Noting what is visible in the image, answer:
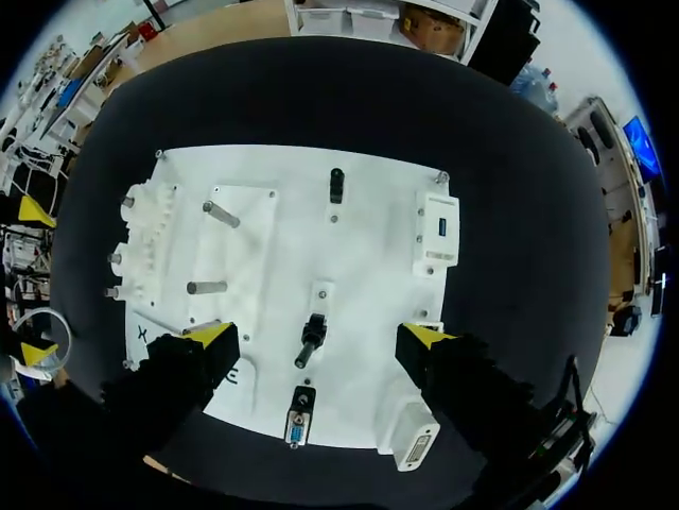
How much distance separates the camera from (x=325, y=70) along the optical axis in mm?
195

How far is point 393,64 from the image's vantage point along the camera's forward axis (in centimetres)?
19.5

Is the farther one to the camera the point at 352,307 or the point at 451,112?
the point at 451,112

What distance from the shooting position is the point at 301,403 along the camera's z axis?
12.2 centimetres

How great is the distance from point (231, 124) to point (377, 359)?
24.9 centimetres

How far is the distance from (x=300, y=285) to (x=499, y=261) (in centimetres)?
17.4

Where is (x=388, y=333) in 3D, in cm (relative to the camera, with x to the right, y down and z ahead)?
(4.4, 6.1, 15.1)

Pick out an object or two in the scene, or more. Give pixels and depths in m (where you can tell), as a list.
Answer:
- small black cable plug [310,342]
- white rectangular plastic board [371,243]: 0.161 m

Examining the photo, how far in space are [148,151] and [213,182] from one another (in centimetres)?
13.9

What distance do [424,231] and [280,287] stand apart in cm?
10.9

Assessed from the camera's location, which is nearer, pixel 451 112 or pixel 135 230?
pixel 135 230

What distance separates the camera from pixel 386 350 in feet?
0.489

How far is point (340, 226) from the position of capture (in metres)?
0.164

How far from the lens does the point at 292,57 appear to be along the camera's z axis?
0.202 meters

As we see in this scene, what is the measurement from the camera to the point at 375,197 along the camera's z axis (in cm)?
16.6

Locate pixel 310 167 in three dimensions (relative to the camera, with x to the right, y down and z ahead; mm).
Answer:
(-14, -66, 172)

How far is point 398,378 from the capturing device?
145 mm

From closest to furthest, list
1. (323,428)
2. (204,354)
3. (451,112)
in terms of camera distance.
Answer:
1. (204,354)
2. (323,428)
3. (451,112)
